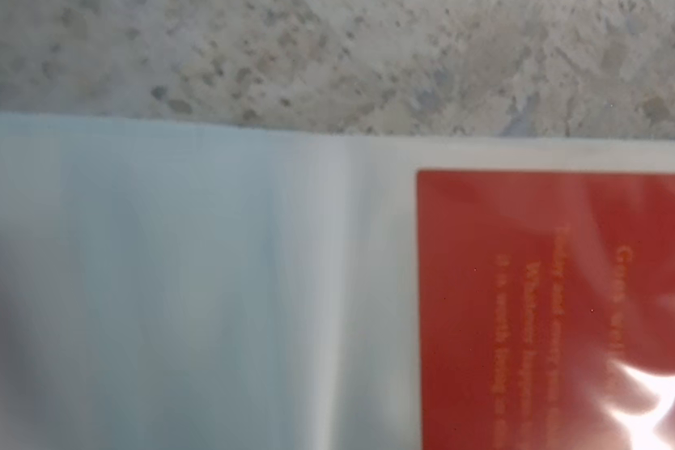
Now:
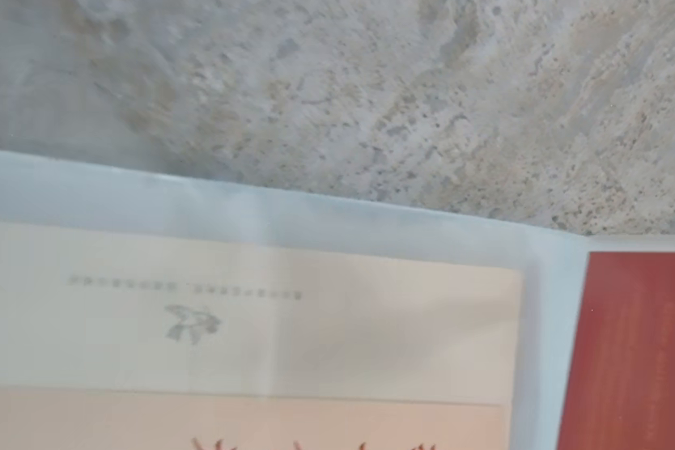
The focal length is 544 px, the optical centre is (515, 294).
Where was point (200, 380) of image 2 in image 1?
out of view
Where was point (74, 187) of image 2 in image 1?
out of view
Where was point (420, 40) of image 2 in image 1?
out of view
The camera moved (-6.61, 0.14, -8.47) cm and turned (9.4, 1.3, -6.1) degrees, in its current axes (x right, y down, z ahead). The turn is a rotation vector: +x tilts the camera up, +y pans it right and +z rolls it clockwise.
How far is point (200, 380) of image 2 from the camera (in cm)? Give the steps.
In image 1: out of view, so can't triangulate
Depth ≈ 13.8 cm
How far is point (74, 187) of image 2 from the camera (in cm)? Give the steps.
In image 1: out of view, so can't triangulate
Depth ≈ 12.8 cm
